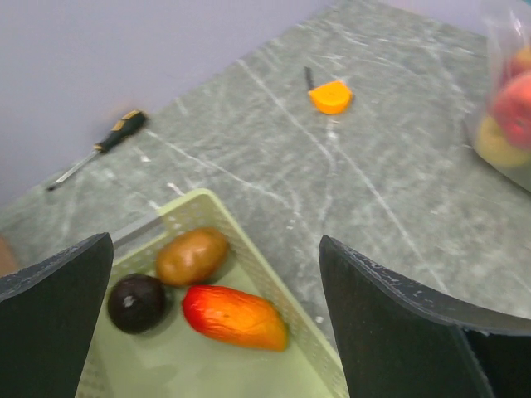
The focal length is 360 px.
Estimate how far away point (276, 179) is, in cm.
51.3
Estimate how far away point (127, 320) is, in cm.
37.0
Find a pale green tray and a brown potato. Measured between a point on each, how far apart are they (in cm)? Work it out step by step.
Pale green tray: at (170, 364), depth ≈ 38.2 cm
Brown potato: at (192, 256), depth ≈ 39.4 cm
Offset in the image plane ≈ 11.6 cm
Depth offset = 39.4 - 38.2 = 1.2 cm
Total distance = sqrt(offset in the image plane^2 + depth offset^2) = sqrt(11.6^2 + 1.2^2) = 11.7 cm
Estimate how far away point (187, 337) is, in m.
0.395
